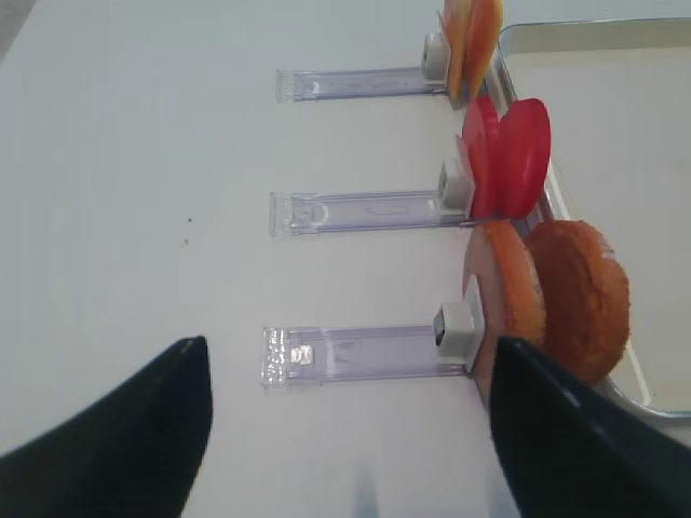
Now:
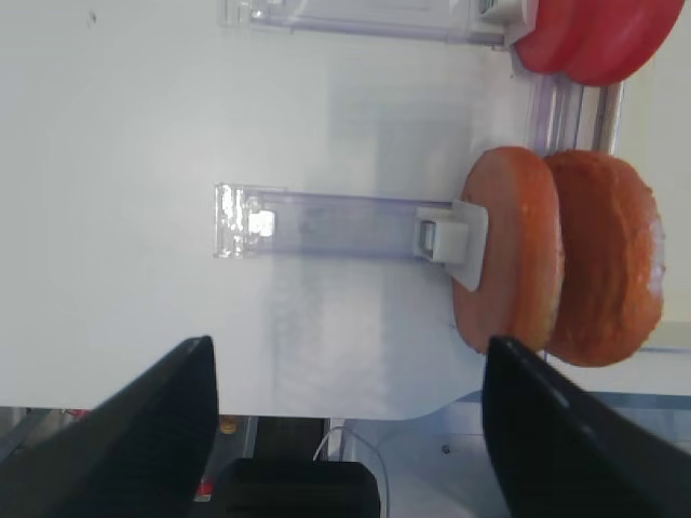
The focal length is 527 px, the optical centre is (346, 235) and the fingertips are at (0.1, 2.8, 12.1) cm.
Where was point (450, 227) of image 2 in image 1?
[454, 306]
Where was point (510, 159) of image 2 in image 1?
[485, 231]
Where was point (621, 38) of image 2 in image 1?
[524, 178]
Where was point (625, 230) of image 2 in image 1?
[585, 254]
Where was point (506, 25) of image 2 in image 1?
[463, 207]
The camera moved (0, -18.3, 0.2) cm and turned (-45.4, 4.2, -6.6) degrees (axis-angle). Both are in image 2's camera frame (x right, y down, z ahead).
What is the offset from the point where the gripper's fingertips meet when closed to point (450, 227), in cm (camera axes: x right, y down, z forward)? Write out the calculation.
Match in image 1: (454, 306)
Lens distortion: small
Without the rotation = (454, 306) rotated by (45.4, -4.2, 6.6) degrees = (451, -155)
Disparity in y = -155 - 227 = -382 px
Pixels from centre = -155 - 235 = -390 px
Depth = (focal length × move down - pixels from centre × move ahead) / disparity = (527 × (-18.3) - (-390) × 0.2) / (-382) = (-9644.1 - (-78)) / (-382) = -9566.1 / (-382) = 25.0 cm
Right of the camera = (x - centre x) × depth / focal length = (450 - 346) × 25.0 / 527 = 4.9 cm
Down from the camera = (y - centre y) × depth / focal length = (227 - 235) × 25.0 / 527 = -0.4 cm
From the fingertips = (right, down, depth) - fingertips = (4.9, -0.4, 25.0) - (0.1, 2.8, 12.1) = (4.8, -3.2, 12.9) cm
Between the fingers? no
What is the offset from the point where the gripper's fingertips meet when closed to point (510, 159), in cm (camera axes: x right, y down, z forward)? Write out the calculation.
Match in image 1: (485, 231)
Lens distortion: small
Without the rotation = (485, 231) rotated by (45.4, -4.2, 6.6) degrees = (521, -274)
Disparity in y = -274 - 159 = -433 px
Pixels from centre = -274 - 235 = -509 px
Depth = (focal length × move down - pixels from centre × move ahead) / disparity = (527 × (-18.3) - (-509) × 0.2) / (-433) = (-9644.1 - (-101.8)) / (-433) = -9542.3 / (-433) = 22.0 cm
Right of the camera = (x - centre x) × depth / focal length = (510 - 346) × 22.0 / 527 = 6.8 cm
Down from the camera = (y - centre y) × depth / focal length = (159 - 235) × 22.0 / 527 = -3.2 cm
From the fingertips = (right, down, depth) - fingertips = (6.8, -3.2, 22.0) - (0.1, 2.8, 12.1) = (6.7, -6.0, 9.9) cm
Between the fingers? no
